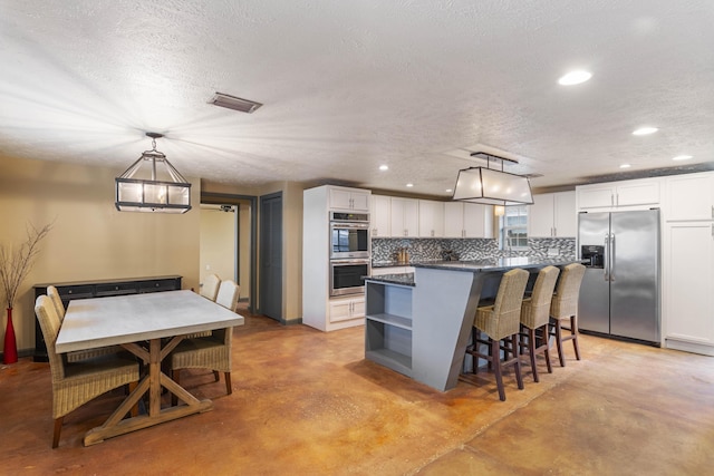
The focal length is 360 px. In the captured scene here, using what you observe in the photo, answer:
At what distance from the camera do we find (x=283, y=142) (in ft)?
11.1

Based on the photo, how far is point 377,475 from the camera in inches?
82.7

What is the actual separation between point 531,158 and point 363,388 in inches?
118

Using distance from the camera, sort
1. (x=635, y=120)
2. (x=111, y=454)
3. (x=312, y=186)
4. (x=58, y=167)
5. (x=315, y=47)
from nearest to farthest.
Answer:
(x=315, y=47) < (x=111, y=454) < (x=635, y=120) < (x=58, y=167) < (x=312, y=186)

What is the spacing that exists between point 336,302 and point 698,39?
4.62 m

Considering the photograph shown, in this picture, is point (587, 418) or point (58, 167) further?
point (58, 167)

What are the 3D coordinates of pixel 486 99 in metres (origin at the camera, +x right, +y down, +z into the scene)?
(0.84, -0.90, 2.37)

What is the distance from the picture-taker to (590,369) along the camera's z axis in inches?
150

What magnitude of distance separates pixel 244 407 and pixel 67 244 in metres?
3.25

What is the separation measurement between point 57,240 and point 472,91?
485 cm

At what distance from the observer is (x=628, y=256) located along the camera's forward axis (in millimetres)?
4750

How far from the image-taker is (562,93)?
2236 mm

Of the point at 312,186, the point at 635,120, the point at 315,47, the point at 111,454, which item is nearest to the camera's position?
the point at 315,47

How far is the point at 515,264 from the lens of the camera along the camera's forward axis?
11.3 ft

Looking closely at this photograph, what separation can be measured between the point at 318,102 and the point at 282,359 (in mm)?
2887

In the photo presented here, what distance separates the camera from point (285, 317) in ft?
18.7

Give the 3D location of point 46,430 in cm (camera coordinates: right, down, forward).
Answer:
(-219, 136, 256)

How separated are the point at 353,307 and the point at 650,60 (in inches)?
180

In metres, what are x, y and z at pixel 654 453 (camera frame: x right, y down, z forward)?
(1.90, 1.38, 2.33)

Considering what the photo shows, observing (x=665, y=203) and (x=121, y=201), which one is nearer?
(x=121, y=201)

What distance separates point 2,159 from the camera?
4.02 metres

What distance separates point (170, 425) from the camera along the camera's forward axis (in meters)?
2.65

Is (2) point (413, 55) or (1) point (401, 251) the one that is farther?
(1) point (401, 251)
